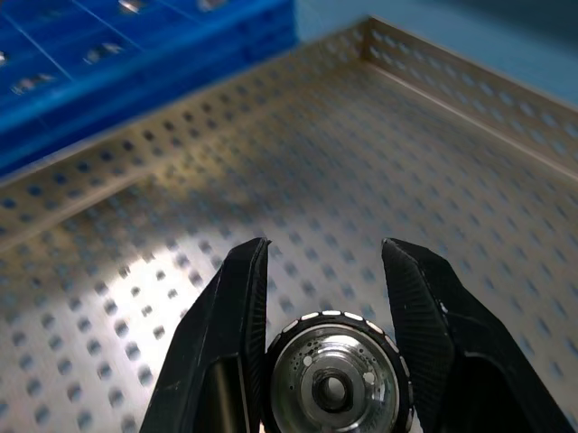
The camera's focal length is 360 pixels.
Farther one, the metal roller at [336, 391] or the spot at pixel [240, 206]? spot at pixel [240, 206]
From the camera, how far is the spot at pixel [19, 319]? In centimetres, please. 19.5
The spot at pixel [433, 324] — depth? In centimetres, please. 6.7
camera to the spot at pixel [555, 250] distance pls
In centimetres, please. 19.7
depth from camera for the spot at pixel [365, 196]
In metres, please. 0.228
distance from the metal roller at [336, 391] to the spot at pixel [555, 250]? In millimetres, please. 190
